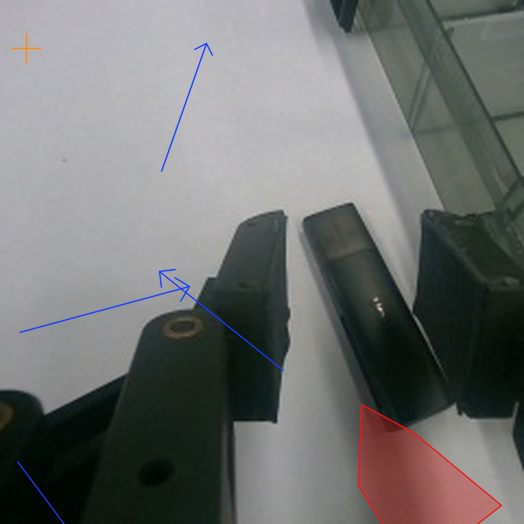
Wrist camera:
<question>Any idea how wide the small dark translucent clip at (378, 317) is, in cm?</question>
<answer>1.8</answer>
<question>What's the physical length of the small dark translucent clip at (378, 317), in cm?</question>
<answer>6.0</answer>
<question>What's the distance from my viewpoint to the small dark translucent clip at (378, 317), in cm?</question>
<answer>12.1</answer>
